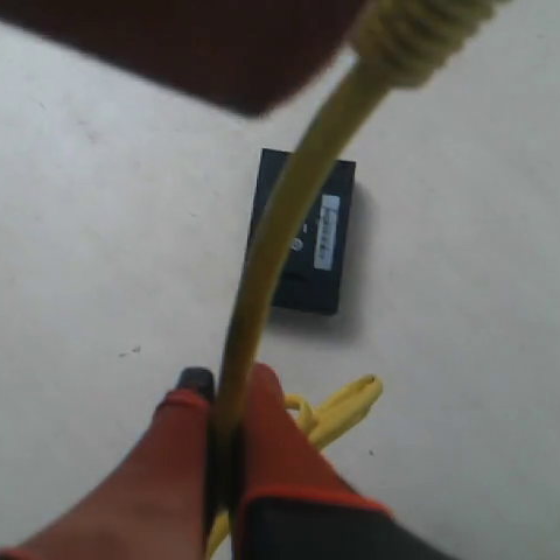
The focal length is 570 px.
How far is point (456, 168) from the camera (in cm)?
33.1
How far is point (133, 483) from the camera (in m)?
0.074
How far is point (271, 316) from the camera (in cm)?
32.3
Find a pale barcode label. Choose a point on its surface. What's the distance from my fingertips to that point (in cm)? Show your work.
Where the fingertips would meet: pixel (224, 409), depth ≈ 12.0 cm
Pale barcode label: pixel (330, 203), depth ≈ 30.7 cm
Ahead = object depth - fingertip depth = 30.7 - 12.0 = 18.7 cm
Right of the fingertips ≈ 5.6 cm
Down from the fingertips ≈ -6.0 cm
Distance = √(ahead² + right² + down²) = √(18.7² + 5.6² + (-6.0)²) = 20.4 cm
